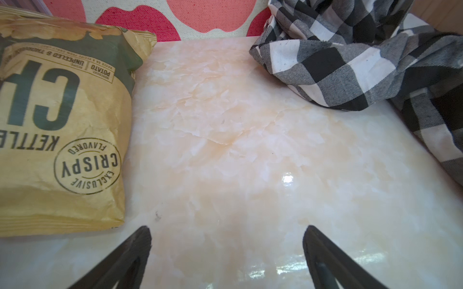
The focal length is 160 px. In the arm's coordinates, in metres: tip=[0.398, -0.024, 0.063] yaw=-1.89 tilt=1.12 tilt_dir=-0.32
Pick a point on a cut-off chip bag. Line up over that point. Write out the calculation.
Cut-off chip bag: pixel (63, 125)
Spot straight below the gripper: (230, 245)
Error right in the image ≈ -0.132 m
Error up in the image ≈ 0.070 m
Image right, in the arm's axes = (cos(yaw), sin(yaw)) = (cos(-1.89), sin(-1.89)) = (-0.314, -0.949)
Image up, in the arm's axes = (-sin(yaw), cos(yaw)) = (0.949, -0.314)
Move = error right · image right + error up · image up = -0.132 · (-0.314, -0.949) + 0.070 · (0.949, -0.314) = (0.108, 0.103) m
Target = tip + move = (0.398, -0.024) + (0.108, 0.103) = (0.506, 0.079) m
Length of the move = √(0.108² + 0.103²) = 0.149 m
Lined up before the move (within 0.02 m)? 0.149 ≥ 0.02, so no
